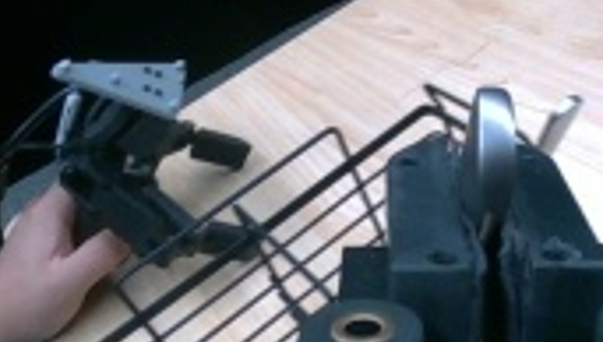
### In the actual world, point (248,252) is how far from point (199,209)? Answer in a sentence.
The distance is about 7.9 centimeters.

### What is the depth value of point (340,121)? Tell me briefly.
57.5 centimeters.

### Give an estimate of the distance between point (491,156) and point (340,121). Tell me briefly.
roughly 49.2 centimeters

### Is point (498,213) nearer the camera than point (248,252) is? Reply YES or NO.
YES

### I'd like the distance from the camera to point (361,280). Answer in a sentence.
I'd say 8.7 centimeters.

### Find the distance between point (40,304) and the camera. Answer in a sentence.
It's roughly 48.9 centimeters from the lens.

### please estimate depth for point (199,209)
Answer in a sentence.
It's 55.7 centimeters away.

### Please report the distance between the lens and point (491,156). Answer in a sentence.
That's 8.4 centimeters.

